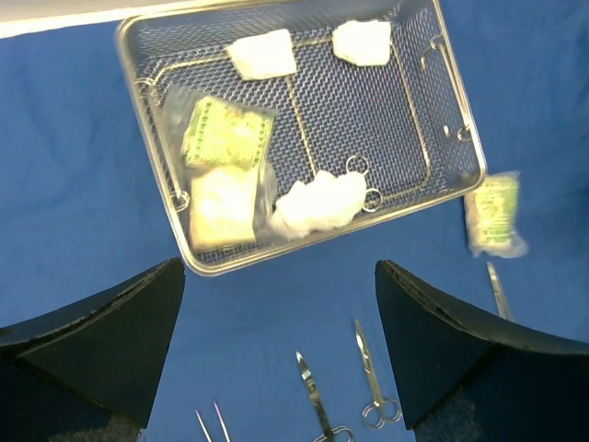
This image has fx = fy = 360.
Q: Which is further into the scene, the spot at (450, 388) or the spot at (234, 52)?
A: The spot at (234, 52)
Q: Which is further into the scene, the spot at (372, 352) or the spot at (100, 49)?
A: The spot at (372, 352)
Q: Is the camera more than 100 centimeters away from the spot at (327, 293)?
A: No
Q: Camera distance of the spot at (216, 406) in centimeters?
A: 39.1 centimeters
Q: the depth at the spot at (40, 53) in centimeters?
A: 36.5 centimeters
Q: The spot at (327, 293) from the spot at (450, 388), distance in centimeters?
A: 35.4 centimeters
